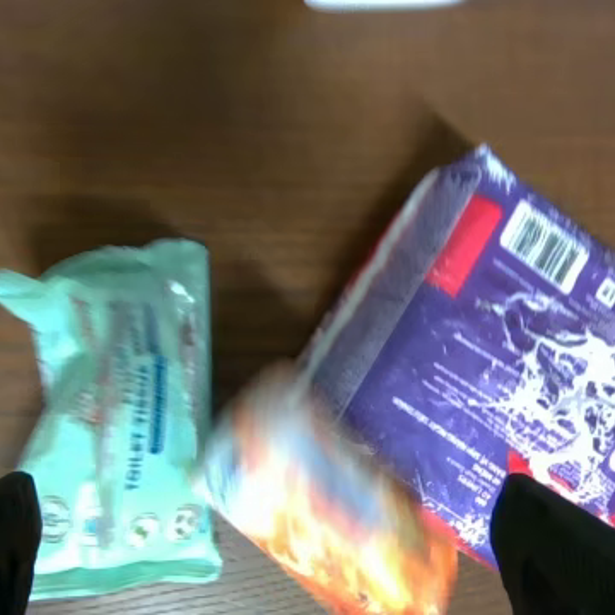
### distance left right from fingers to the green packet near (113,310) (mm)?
46 mm to the left.

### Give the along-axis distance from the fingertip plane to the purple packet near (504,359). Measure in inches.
About 3.4 in.

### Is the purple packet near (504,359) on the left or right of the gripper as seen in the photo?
Right.

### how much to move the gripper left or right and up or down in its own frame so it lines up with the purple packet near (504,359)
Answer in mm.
80 mm to the right, then 23 mm down.

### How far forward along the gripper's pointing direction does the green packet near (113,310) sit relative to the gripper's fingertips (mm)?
About 83 mm.

